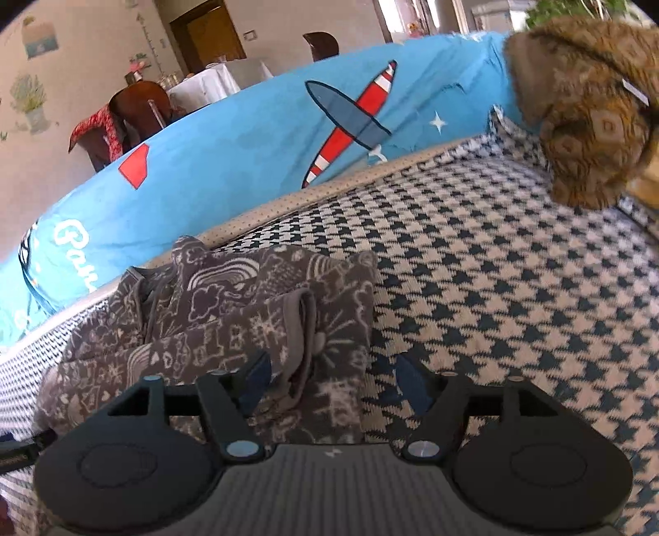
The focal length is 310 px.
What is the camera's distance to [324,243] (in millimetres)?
290

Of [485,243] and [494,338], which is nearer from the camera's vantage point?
[494,338]

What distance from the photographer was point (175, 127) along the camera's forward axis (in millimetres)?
335

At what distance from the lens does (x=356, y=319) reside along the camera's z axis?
17.5 centimetres

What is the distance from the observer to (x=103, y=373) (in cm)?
23.6

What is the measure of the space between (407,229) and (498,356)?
5.69 inches

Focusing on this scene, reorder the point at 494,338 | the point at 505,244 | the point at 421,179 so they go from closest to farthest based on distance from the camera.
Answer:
the point at 494,338
the point at 505,244
the point at 421,179

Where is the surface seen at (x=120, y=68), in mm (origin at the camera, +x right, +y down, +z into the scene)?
(-1690, -1733, 1526)

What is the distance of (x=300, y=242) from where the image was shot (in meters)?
0.304

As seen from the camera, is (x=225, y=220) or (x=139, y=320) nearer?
(x=139, y=320)

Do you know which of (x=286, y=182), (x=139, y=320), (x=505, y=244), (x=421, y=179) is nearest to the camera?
(x=505, y=244)

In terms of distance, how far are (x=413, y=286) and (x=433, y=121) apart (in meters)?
0.267

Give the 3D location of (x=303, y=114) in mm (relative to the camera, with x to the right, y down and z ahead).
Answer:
(-36, -214, 340)

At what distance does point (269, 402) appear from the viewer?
0.147 metres

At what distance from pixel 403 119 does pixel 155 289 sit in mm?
366

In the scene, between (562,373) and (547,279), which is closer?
(562,373)

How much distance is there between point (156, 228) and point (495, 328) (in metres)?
0.418

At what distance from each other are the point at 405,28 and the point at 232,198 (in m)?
4.155

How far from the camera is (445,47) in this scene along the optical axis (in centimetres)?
30.4

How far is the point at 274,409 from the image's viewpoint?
5.66 inches

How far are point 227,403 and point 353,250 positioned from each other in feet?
0.695

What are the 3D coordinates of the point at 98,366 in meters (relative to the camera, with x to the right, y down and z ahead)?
(-0.243, 0.083, 0.242)

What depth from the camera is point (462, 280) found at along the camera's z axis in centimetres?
20.7
